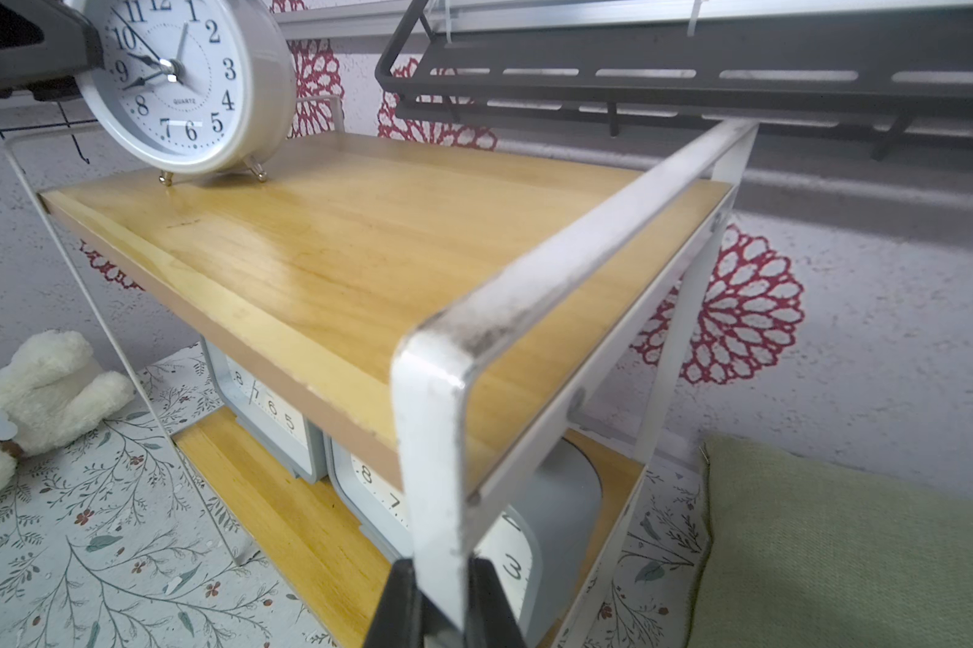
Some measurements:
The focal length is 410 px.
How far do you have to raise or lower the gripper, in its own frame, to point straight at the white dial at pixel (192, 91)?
up 10.3 centimetres
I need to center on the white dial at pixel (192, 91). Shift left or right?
left
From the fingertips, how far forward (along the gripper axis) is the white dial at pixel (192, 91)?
16.2 centimetres
